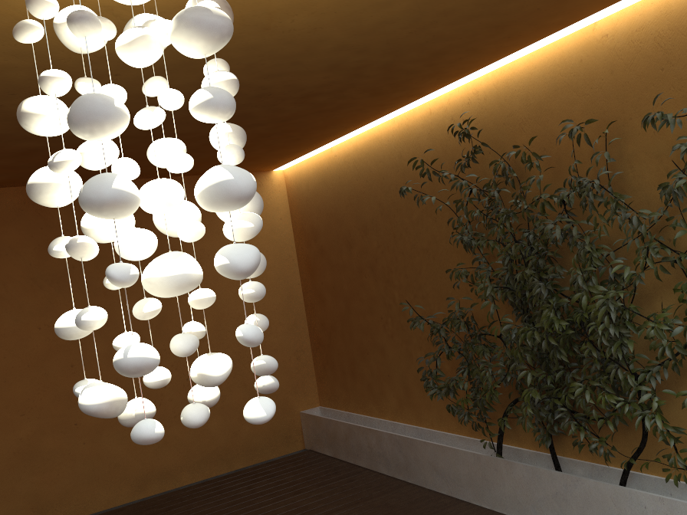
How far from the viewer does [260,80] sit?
3.97m

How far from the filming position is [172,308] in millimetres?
6672

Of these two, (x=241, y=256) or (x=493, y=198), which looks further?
(x=493, y=198)

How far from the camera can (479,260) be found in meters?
4.64

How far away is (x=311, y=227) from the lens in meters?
7.02

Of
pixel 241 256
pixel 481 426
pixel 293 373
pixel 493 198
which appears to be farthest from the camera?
pixel 293 373

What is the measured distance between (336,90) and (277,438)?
4029 mm

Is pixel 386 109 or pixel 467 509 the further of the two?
pixel 386 109

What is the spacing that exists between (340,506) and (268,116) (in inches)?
119

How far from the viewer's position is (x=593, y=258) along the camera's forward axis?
3.73 metres

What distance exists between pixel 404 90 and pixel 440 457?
274cm

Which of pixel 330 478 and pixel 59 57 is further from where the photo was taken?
pixel 330 478

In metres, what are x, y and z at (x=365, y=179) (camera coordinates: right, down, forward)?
(0.19, -0.69, 6.04)

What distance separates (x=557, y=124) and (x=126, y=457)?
4.79 m

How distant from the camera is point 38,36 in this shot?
6.13 feet

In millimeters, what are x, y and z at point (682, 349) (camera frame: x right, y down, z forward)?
(1634, 446, 3244)

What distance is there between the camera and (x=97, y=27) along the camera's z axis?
5.36ft

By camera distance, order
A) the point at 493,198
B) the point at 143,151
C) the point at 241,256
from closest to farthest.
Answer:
the point at 241,256 < the point at 493,198 < the point at 143,151

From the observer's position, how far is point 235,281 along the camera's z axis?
702 cm

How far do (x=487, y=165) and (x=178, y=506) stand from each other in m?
3.91

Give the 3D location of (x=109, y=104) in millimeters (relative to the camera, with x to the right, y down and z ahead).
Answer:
(-539, -352, 1583)

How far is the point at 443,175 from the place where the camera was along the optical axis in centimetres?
463

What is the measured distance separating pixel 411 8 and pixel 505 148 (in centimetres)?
160
